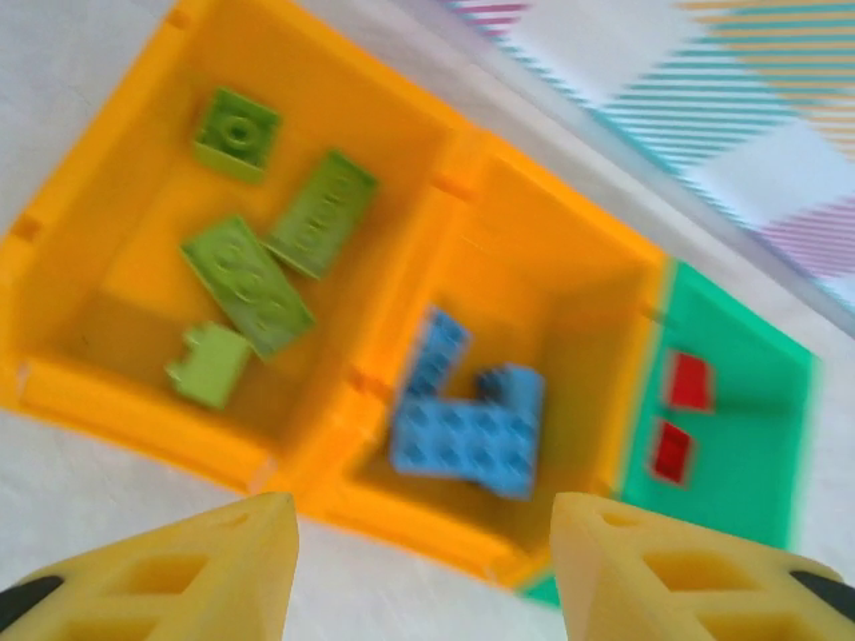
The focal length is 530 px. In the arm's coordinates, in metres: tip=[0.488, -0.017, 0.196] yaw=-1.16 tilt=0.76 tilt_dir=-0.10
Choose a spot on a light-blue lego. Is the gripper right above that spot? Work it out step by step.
Light-blue lego: pixel (446, 337)
Going straight down, the gripper lands at: (288, 470)
Offset right in the picture ≈ 0.082 m
Offset up in the picture ≈ 0.060 m
Picture right, in the arm's axes = (cos(yaw), sin(yaw)) = (cos(-1.16), sin(-1.16)) = (0.399, -0.917)
Picture up, in the arm's axes = (-sin(yaw), cos(yaw)) = (0.917, 0.399)
Move = offset right × picture right + offset up × picture up = 0.082 × (0.399, -0.917) + 0.060 × (0.917, 0.399) = (0.088, -0.051) m
New position = tip + move = (0.488, -0.017) + (0.088, -0.051) = (0.576, -0.068) m
Length of the move = √(0.088² + (-0.051)²) = 0.102 m
Lined up (within 0.02 m)? 0.102 ≥ 0.02, so no
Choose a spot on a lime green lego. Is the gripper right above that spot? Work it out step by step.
Lime green lego: pixel (310, 234)
Going straight down, the gripper lands at: (288, 470)
Offset right in the picture ≈ 0.013 m
Offset up in the picture ≈ 0.109 m
Picture right, in the arm's axes = (cos(yaw), sin(yaw)) = (cos(-1.16), sin(-1.16)) = (0.399, -0.917)
Picture up, in the arm's axes = (-sin(yaw), cos(yaw)) = (0.917, 0.399)
Move = offset right × picture right + offset up × picture up = 0.013 × (0.399, -0.917) + 0.109 × (0.917, 0.399) = (0.105, 0.032) m
New position = tip + move = (0.488, -0.017) + (0.105, 0.032) = (0.593, 0.015) m
Length of the move = √(0.105² + 0.032²) = 0.110 m
Lined up (within 0.02 m)? 0.110 ≥ 0.02, so no
